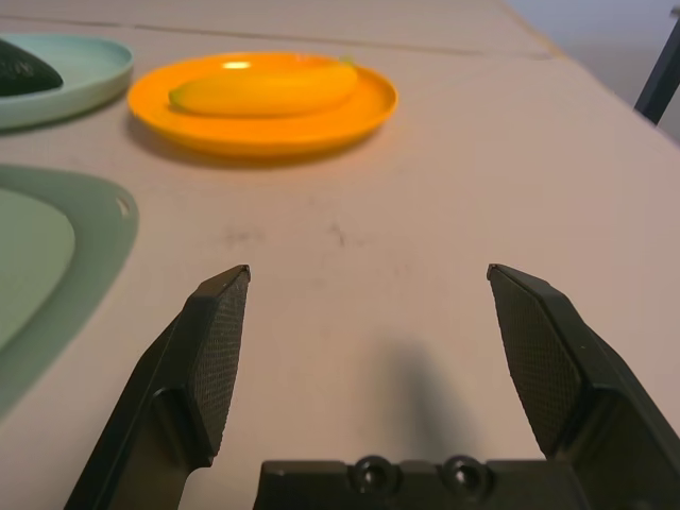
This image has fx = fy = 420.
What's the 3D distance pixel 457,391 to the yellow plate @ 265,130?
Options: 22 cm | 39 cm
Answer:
22 cm
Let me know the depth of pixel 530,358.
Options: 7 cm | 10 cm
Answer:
10 cm
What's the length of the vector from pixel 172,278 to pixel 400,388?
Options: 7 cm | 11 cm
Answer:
11 cm
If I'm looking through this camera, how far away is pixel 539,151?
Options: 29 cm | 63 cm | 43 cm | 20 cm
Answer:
29 cm
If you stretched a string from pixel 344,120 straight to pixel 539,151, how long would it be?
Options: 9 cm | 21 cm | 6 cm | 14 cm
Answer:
14 cm
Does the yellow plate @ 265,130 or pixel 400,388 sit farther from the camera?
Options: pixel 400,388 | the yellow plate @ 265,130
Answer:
the yellow plate @ 265,130
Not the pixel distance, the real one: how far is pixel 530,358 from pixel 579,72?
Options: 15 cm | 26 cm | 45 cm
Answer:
45 cm
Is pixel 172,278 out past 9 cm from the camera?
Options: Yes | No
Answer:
Yes
